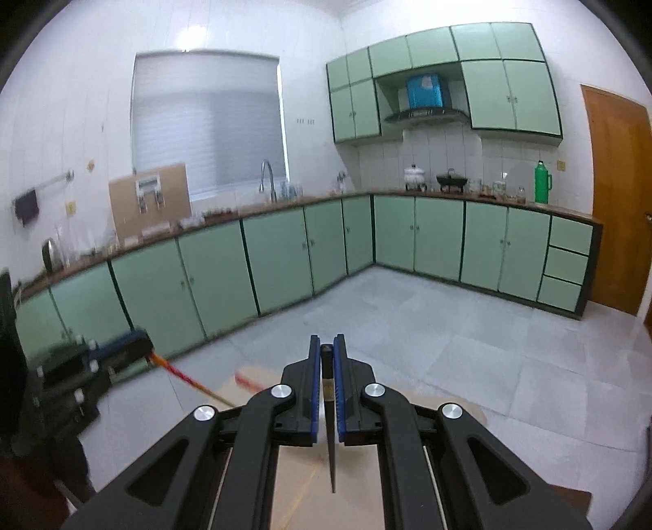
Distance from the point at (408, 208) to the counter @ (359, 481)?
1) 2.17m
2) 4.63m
1
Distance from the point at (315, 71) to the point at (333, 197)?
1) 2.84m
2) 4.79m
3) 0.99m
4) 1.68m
4
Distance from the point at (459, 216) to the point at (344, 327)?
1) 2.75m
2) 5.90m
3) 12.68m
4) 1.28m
4
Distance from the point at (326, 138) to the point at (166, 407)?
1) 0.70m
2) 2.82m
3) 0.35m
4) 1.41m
2
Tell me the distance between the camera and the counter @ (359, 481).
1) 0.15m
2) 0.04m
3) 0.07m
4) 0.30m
4
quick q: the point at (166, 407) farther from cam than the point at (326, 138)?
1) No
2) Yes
1
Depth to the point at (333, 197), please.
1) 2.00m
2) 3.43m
1
